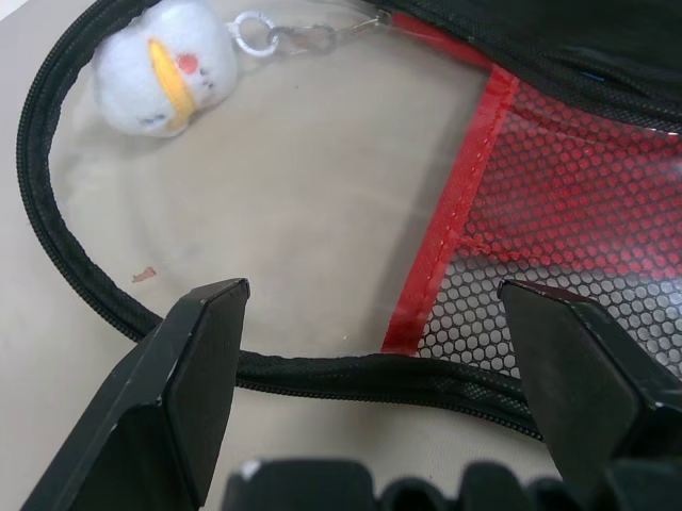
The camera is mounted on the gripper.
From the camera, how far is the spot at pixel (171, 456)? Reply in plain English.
The camera is separated from the spot at pixel (171, 456) by 0.062 m.
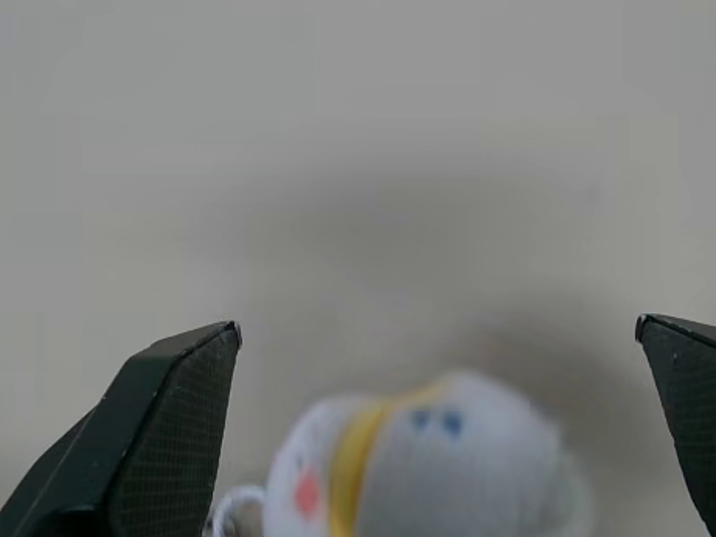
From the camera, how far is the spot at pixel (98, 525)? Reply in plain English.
The camera is separated from the spot at pixel (98, 525) by 0.059 m.
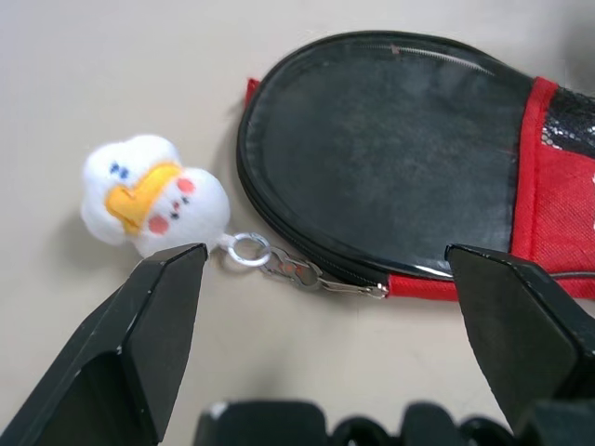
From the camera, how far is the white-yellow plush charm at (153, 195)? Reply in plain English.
The camera is separated from the white-yellow plush charm at (153, 195) by 0.156 m.
